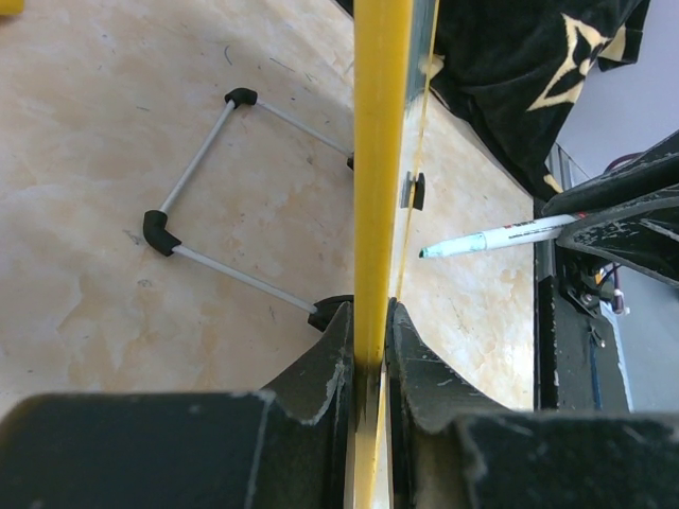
The camera is separated from the spot at pixel <175, 243> by 24.4 cm.
Seen from the camera, the spot at pixel <644, 218> lies at a depth of 20.1 cm.
The 3D distance between the spot at pixel <254, 338> and the spot at pixel <170, 294> comes to 4.8 cm.
